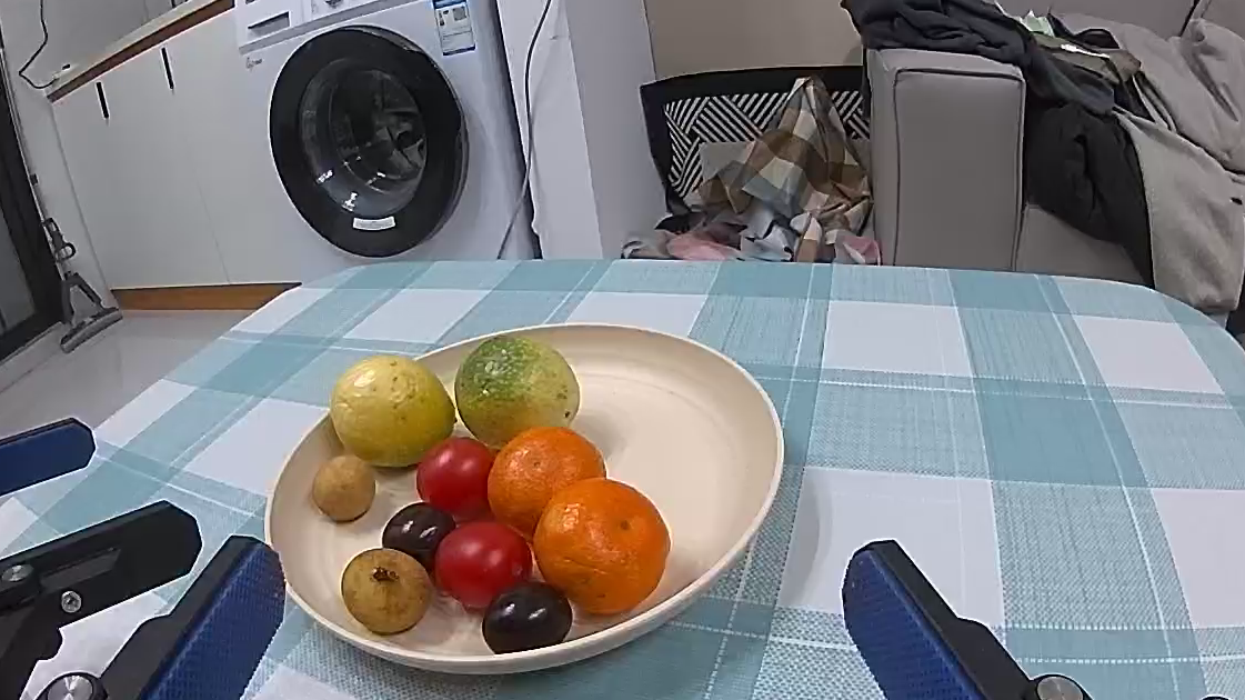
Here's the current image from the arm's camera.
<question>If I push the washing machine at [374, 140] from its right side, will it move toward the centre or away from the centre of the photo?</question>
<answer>away from the centre</answer>
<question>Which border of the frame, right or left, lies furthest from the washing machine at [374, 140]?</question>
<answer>right</answer>
